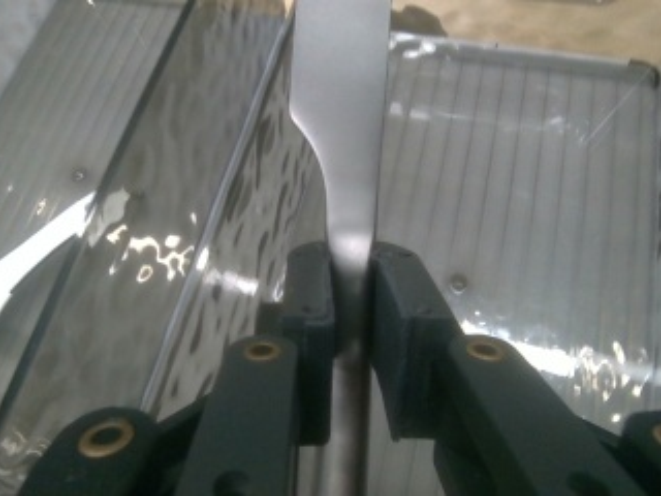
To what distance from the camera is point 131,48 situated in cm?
25.1

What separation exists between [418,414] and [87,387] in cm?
12.0

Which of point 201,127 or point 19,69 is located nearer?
point 201,127

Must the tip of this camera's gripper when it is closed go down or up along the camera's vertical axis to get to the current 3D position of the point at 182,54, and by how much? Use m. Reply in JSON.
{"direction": "up", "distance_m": 0.076}

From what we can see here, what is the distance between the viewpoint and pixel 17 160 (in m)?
0.231

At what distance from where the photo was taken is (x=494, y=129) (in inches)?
8.54

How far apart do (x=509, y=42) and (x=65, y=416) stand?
24.9cm

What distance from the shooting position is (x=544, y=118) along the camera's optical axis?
0.216 meters

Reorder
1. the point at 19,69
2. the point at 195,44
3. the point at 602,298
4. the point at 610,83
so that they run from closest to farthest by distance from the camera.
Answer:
1. the point at 195,44
2. the point at 602,298
3. the point at 610,83
4. the point at 19,69

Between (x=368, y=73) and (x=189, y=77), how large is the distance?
9.9cm

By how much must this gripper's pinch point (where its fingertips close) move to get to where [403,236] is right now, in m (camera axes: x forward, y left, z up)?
(0.090, -0.029, 0.012)

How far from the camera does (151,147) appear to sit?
0.497 feet

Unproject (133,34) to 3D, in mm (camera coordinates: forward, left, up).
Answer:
(255, 115, 125)

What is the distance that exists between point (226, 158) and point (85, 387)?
0.382 feet

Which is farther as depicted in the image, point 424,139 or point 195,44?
point 424,139

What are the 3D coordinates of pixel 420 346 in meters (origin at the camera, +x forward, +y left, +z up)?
(0.071, -0.014, -0.015)

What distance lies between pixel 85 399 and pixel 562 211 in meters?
0.202

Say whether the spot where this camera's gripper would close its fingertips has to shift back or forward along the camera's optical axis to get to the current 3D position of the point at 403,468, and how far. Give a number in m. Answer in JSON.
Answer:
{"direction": "forward", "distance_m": 0.058}

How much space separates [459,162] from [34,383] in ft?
0.615

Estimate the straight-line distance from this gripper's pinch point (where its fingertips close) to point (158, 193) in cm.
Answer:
8.7

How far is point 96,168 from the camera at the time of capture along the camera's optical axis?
0.738 feet

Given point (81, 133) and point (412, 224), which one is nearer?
point (412, 224)

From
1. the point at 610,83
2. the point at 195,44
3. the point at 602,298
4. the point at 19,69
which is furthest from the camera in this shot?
the point at 19,69

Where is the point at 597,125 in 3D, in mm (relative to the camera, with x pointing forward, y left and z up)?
(213, -123, 57)

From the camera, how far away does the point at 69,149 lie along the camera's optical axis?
0.230 m

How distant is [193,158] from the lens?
18.2cm

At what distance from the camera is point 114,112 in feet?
0.776
